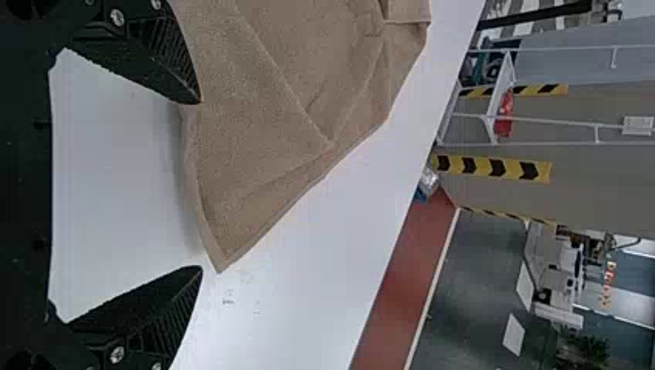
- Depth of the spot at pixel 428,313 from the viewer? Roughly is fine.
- ~10 ft
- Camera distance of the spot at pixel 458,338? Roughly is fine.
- ~12 ft
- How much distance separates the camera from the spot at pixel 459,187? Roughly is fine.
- ~9 ft
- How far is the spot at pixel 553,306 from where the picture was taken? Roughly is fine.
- ~25 ft
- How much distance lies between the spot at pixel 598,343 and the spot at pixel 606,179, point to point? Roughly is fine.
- ~41 ft
